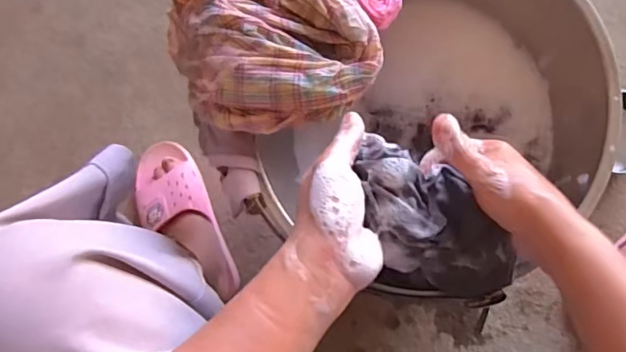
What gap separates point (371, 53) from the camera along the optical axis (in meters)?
0.41

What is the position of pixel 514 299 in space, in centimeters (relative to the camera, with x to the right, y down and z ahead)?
(26.9, 16.5, 67.9)

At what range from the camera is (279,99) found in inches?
15.91

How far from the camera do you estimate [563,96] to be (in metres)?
0.52

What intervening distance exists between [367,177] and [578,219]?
0.14 meters

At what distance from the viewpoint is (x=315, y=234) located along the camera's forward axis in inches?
12.96

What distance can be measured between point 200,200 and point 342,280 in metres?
0.42

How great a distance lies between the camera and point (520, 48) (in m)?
0.53

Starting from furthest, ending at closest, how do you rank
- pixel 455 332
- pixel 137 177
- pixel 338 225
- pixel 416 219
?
pixel 137 177 > pixel 455 332 > pixel 416 219 > pixel 338 225

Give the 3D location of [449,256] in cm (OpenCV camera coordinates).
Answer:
(10.7, 6.2, 39.6)

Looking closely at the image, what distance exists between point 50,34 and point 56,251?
2.153 ft

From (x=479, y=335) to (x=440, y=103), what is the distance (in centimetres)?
32.9

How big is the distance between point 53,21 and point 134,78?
0.18 metres

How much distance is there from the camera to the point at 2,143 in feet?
2.71

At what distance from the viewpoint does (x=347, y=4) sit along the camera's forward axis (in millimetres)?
400

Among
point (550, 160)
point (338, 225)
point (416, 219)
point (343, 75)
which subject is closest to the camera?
point (338, 225)

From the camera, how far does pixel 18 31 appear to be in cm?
85.8

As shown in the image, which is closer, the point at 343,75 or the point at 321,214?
the point at 321,214

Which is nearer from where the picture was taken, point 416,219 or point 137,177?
point 416,219

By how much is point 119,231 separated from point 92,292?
0.306 ft

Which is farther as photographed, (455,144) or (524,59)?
(524,59)

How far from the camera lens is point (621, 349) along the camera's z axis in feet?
0.97

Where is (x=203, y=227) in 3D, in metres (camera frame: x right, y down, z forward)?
(-0.145, 0.068, 0.695)
